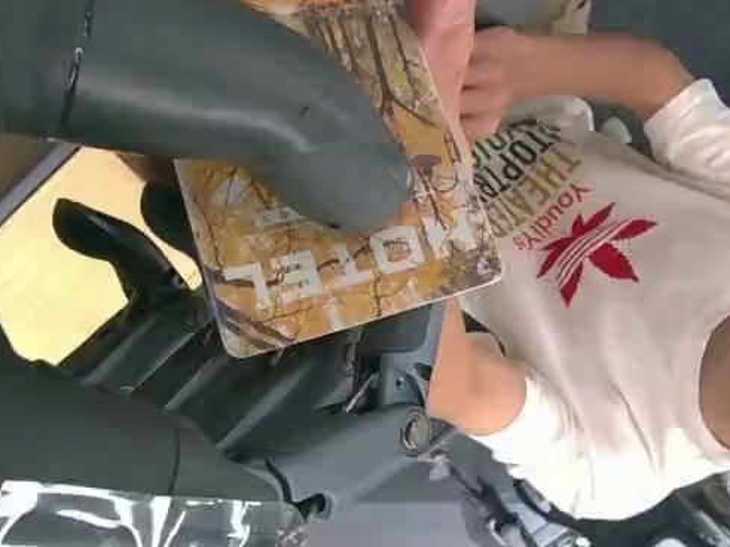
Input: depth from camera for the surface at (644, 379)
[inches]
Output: 25.9 in
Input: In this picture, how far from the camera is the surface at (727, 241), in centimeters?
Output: 68.5 cm
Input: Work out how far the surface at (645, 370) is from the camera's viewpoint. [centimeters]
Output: 66.0 cm
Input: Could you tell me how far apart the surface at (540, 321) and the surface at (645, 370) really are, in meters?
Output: 0.123 m
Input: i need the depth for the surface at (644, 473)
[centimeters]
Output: 65.2 cm
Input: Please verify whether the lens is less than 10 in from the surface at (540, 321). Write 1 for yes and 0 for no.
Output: 0
